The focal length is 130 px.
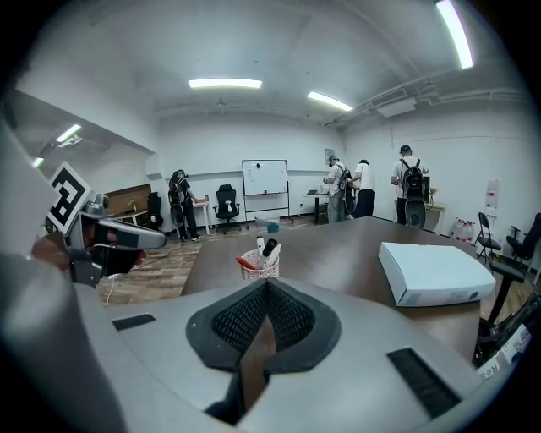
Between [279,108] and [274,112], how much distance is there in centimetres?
17.0

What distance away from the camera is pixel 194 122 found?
2599 mm

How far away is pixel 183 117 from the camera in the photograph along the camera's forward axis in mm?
2479

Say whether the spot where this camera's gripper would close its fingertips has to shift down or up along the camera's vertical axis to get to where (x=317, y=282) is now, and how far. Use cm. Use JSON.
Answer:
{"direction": "down", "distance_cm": 12.7}

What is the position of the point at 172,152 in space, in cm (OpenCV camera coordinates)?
(-245.0, -158.0, 259.1)

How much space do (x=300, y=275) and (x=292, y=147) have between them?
3753 millimetres

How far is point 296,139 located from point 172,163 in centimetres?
342.8

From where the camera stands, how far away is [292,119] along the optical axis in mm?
3242

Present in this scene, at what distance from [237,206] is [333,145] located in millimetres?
3689

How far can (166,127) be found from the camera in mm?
2400

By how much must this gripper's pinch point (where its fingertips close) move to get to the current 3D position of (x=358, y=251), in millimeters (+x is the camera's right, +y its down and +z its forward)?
(354, 88, 318)

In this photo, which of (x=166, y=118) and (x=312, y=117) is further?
(x=312, y=117)

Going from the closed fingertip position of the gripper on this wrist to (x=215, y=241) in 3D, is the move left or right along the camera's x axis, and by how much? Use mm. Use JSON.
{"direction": "left", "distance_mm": 263}

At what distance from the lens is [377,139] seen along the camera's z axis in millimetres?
2624

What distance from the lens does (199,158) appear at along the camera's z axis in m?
2.83

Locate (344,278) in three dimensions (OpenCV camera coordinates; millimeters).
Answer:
(210, 177, 304)

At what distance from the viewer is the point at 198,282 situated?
0.32m

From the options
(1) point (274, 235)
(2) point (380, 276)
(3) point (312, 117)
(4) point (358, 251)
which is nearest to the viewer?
(2) point (380, 276)

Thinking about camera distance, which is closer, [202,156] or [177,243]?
[177,243]

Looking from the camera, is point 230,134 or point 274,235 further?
point 230,134

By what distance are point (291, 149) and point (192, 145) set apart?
2.66 m

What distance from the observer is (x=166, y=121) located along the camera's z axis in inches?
92.87

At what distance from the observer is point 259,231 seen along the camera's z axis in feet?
9.80

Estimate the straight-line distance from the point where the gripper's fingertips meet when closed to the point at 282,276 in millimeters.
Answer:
272

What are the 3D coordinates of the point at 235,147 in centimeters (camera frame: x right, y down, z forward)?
(-86.0, -173.5, 301.2)

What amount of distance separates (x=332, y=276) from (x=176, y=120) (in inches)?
168.21

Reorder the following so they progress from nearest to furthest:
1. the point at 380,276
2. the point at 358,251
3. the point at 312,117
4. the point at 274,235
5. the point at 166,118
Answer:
the point at 380,276, the point at 358,251, the point at 274,235, the point at 166,118, the point at 312,117
